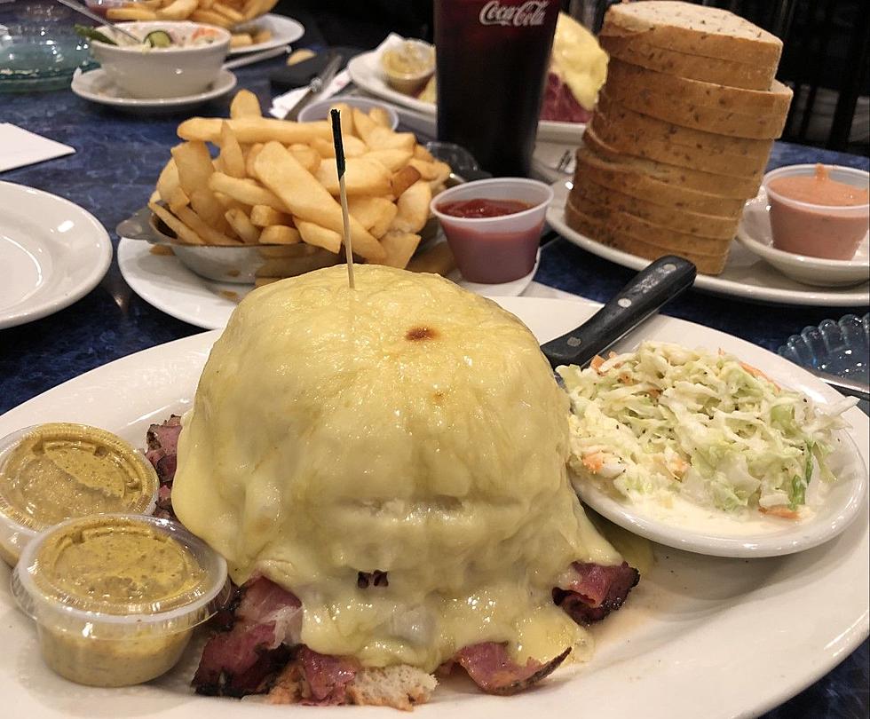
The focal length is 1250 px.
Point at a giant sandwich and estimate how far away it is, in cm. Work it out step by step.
Location: (389, 496)
Edge pixels: (272, 287), (495, 691)
Size in pixels = sqrt((495 - 272)**2 + (691 - 287)**2) = 461 px
True size ~ 17.2 cm
Distance = focal length * true size / size in pixels = 1250 * 17.2 / 461 = 46.6 cm
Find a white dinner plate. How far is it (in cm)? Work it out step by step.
Location: (214, 294)
Edge pixels: (129, 283), (519, 294)
Size in pixels = sqrt((519 - 129)**2 + (294 - 283)**2) = 390 px
True size ~ 20.8 cm
Distance = focal length * true size / size in pixels = 1250 * 20.8 / 390 = 66.7 cm
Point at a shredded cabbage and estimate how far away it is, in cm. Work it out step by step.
Location: (696, 430)
Edge pixels: (571, 406), (829, 454)
Size in pixels = sqrt((829 - 571)**2 + (454 - 406)**2) = 262 px
True size ~ 11.1 cm
Distance = focal length * true size / size in pixels = 1250 * 11.1 / 262 = 53.0 cm
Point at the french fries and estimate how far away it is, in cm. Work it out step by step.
Location: (295, 184)
Edge pixels: (167, 162), (428, 208)
Size in pixels = sqrt((428 - 167)**2 + (208 - 162)**2) = 265 px
True size ~ 14.0 cm
Distance = focal length * true size / size in pixels = 1250 * 14.0 / 265 = 66.0 cm
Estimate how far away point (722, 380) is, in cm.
54.3
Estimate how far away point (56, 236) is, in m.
0.69
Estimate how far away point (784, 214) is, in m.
0.73
